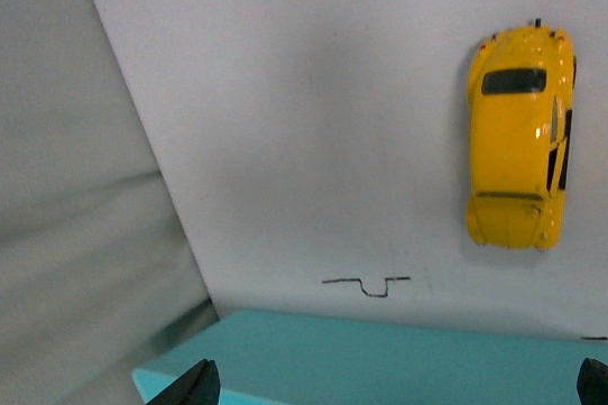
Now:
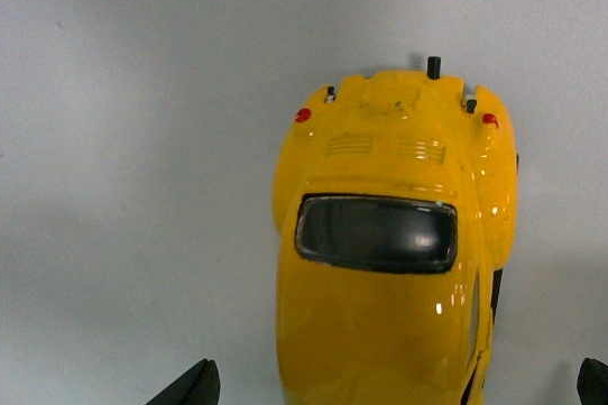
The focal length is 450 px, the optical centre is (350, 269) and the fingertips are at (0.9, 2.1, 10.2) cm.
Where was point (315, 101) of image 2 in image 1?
[487, 42]
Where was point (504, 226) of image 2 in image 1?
[568, 86]
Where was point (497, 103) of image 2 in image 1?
[564, 33]
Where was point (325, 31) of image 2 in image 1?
[489, 14]
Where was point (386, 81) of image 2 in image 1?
[517, 29]
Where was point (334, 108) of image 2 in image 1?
[495, 43]
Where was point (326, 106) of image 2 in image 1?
[492, 43]
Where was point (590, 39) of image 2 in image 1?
[606, 2]
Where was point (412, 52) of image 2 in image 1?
[528, 19]
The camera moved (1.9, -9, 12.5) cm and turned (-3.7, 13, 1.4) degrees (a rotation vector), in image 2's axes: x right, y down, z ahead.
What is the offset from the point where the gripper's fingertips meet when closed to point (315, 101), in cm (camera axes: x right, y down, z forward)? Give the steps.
Match in image 1: (487, 42)
Lens distortion: small
Corrected for the turn = (487, 42) rotated by (3.7, -13, -1.4) degrees = (378, 12)
Disparity in y = 12 − 101 = -89 px
Pixels from centre = 12 − 269 = -257 px
Depth = (focal length × move down − pixels from centre × move ahead) ÷ disparity = (450 × (-9) − (-257) × 12.5) ÷ (-89) = (-4050 − (-3212.5)) ÷ (-89) = -837.5 ÷ (-89) = 9.4 cm
Right of the camera = (x − centre x) × depth ÷ focal length = (315 − 350) × 9.4 ÷ 450 = -0.7 cm
Down from the camera = (y − centre y) × depth ÷ focal length = (101 − 269) × 9.4 ÷ 450 = -3.5 cm
From the fingertips = (right, down, depth) − fingertips = (-0.7, -3.5, 9.4) − (0.9, 2.1, 10.2) = (-1.6, -5.6, -0.8) cm
If I closed now, would that point be between the fingertips? no
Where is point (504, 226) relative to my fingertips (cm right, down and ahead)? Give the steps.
Match in image 1: (568, 86)
Lens distortion: small
Corrected for the turn = (568, 86) rotated by (3.7, -13, -1.4) degrees = (452, 63)
Disparity in y = 63 − 226 = -163 px
Pixels from centre = 63 − 269 = -206 px
Depth = (focal length × move down − pixels from centre × move ahead) ÷ disparity = (450 × (-9) − (-206) × 12.5) ÷ (-163) = (-4050 − (-2575)) ÷ (-163) = -1475 ÷ (-163) = 9.0 cm
Right of the camera = (x − centre x) × depth ÷ focal length = (504 − 350) × 9.0 ÷ 450 = 3.1 cm
Down from the camera = (y − centre y) × depth ÷ focal length = (226 − 269) × 9.0 ÷ 450 = -0.9 cm
From the fingertips = (right, down, depth) − fingertips = (3.1, -0.9, 9.0) − (0.9, 2.1, 10.2) = (2.2, -3.0, -1.2) cm
If I closed now, would that point be between the fingertips? no
